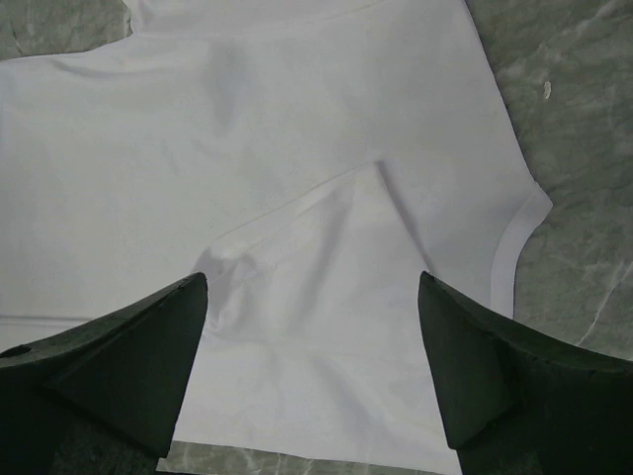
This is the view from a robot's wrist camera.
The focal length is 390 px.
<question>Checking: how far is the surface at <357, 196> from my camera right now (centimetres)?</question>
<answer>About 24.8 centimetres</answer>
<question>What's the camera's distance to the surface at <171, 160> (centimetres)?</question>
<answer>About 27.2 centimetres</answer>
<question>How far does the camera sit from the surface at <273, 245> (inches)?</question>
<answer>About 10.7 inches</answer>
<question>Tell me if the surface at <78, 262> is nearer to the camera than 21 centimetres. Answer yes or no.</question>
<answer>No</answer>
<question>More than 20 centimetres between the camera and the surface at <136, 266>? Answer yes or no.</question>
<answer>Yes</answer>
